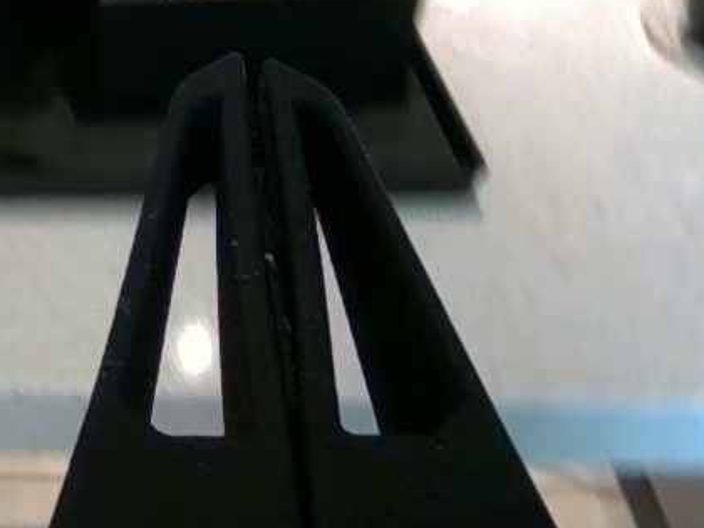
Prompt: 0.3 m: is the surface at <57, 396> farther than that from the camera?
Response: Yep

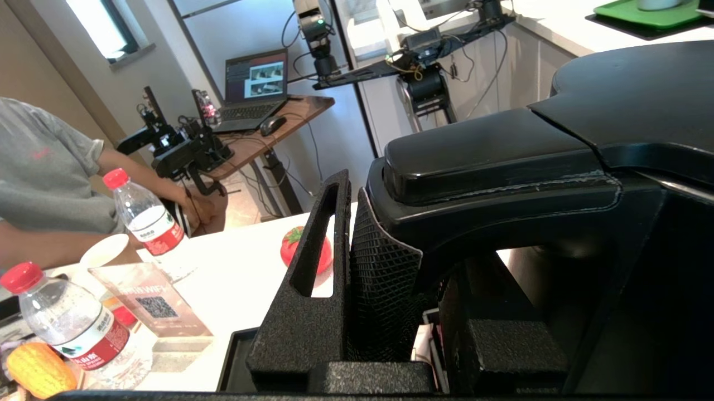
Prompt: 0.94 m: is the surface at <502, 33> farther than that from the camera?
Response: Yep

